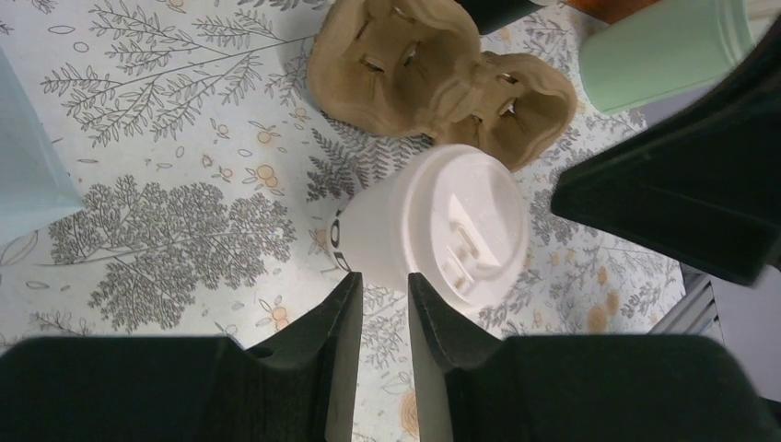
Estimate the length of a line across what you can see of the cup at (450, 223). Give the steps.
Physical size ≈ 10.4 cm
Edges: (355, 195), (526, 247)
Size in pixels = √((526 - 355)² + (247 - 195)²) = 179 px
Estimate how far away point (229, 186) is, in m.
0.255
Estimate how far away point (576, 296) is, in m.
0.445
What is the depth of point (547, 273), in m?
0.420
